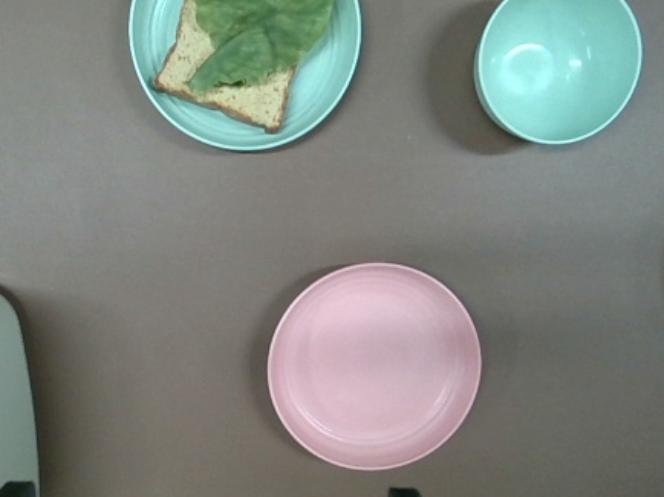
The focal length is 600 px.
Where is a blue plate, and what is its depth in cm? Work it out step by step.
Pixel: (328, 68)
Opposite edges: (129, 36), (360, 36)
Size in pixels = 360 − 129 = 231 px
Physical size ≈ 19.9 cm
Depth = focal length × physical size ÷ size in pixels = 600 × 19.9 ÷ 231 = 51.7 cm
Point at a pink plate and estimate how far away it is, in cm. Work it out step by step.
Pixel: (375, 361)
Opposite edges: (299, 441), (449, 292)
Size in pixels = √((449 − 299)² + (441 − 292)²) = 211 px
Physical size ≈ 19.8 cm
Depth = focal length × physical size ÷ size in pixels = 600 × 19.8 ÷ 211 = 56.3 cm
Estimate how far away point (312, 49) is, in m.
0.519
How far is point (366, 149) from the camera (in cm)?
54.3
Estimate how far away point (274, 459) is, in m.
0.588
